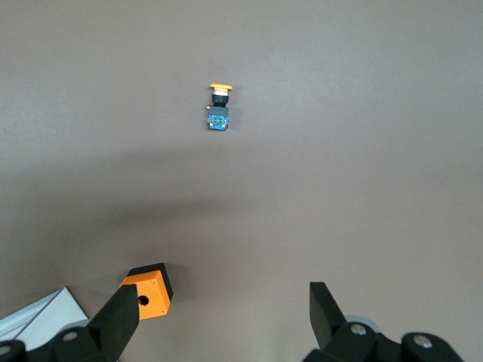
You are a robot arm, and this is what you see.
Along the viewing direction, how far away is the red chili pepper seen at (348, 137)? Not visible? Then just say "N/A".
N/A
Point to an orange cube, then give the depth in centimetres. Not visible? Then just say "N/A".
(147, 290), 53.6 cm
